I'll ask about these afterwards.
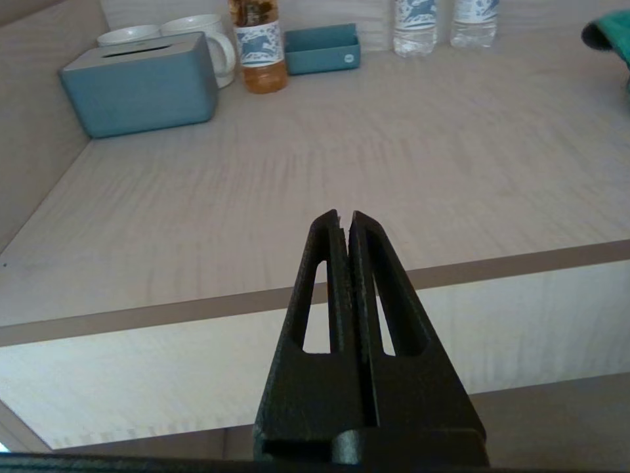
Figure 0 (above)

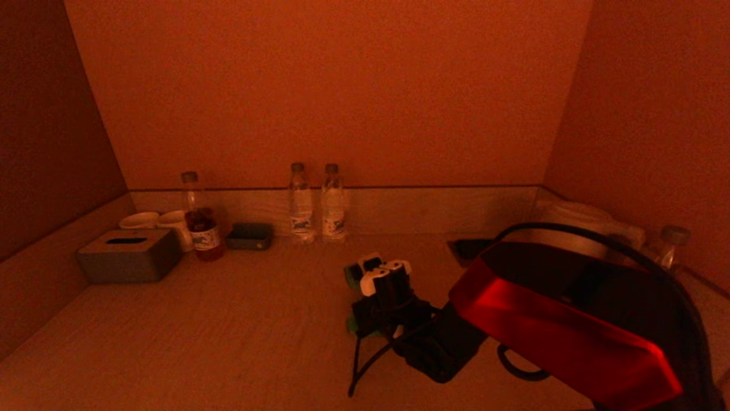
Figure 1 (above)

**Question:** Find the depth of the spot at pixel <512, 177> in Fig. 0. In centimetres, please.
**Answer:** Approximately 36.4 cm

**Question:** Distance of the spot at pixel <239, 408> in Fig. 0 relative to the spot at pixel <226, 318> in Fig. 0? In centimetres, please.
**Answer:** Approximately 10.3 cm

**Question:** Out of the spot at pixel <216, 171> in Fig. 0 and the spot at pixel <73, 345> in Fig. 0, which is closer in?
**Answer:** The spot at pixel <73, 345> in Fig. 0

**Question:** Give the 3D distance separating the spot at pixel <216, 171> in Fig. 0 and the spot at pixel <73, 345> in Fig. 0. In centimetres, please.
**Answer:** Approximately 21.2 cm

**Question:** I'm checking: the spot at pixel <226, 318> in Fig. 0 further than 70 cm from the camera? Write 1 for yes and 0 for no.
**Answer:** 0

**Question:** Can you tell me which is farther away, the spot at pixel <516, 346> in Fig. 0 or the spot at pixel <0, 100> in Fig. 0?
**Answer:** The spot at pixel <0, 100> in Fig. 0

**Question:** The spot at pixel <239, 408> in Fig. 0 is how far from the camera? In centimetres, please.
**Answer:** Approximately 34.0 cm

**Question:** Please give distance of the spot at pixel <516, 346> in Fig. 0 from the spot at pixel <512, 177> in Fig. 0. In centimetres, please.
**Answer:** Approximately 14.0 cm

